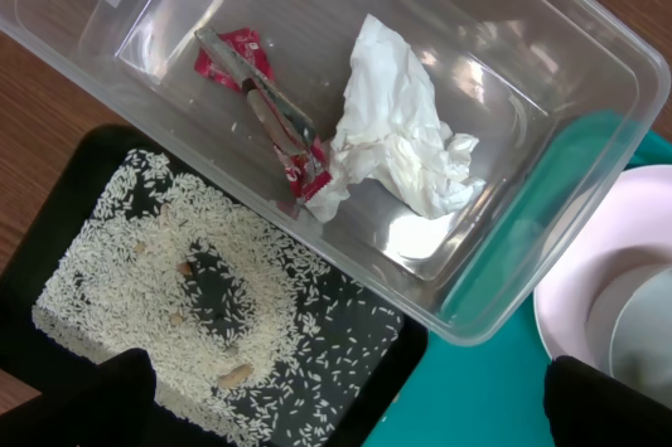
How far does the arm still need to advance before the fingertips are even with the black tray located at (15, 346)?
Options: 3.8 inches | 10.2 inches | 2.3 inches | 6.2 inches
6.2 inches
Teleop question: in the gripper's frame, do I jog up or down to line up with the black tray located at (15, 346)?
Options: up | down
down
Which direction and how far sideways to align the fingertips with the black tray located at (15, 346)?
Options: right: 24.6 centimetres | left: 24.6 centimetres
left: 24.6 centimetres
